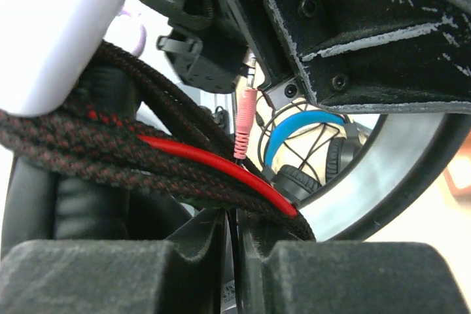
Operator: Which fits the blank to make this true, farther from or closer to: 'the pink plug is ___ the camera than the blue-banded headset'?
Robot: Closer to
Operator: To bring the blue-banded headset within the gripper's grasp, should the gripper travel toward the camera image's left side?
Robot: No
Operator: Reading the camera's view from left to right, is the gripper reached after the blue-banded headset?
Robot: No
